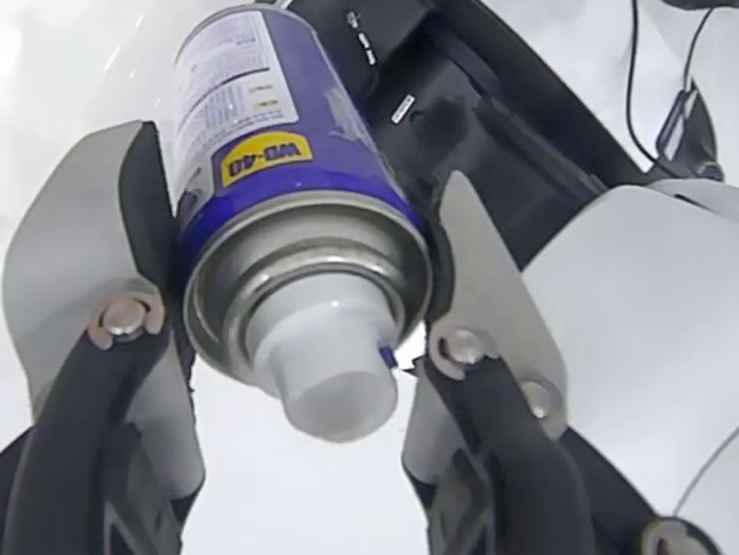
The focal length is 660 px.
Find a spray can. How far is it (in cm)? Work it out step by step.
Position in the image: (302, 248)
Opposite edges: (178, 234), (412, 213)
Apparent span = √((412 - 178)² + (234 - 213)²) = 235 px
Actual span ≈ 4.0 cm
Distance from the camera = focal length × actual span / apparent span = 660 × 4.0 / 235 = 11.2 cm
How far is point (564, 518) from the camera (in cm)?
7.2
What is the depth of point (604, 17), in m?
0.797
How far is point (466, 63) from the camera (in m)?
0.889
